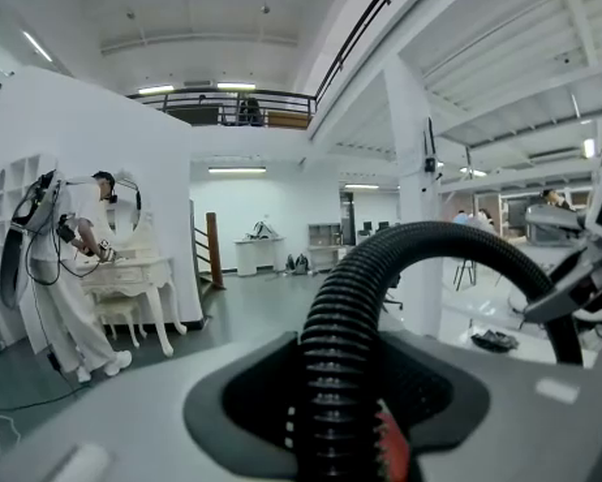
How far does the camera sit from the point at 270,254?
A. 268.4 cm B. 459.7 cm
B.

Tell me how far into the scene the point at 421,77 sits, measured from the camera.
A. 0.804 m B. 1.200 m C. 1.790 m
B.

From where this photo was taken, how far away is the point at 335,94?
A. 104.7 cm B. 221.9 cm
B.

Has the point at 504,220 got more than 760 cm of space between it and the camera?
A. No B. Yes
A.

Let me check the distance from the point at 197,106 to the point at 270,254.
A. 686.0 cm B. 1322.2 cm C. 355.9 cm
C.

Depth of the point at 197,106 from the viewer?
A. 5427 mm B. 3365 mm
B.

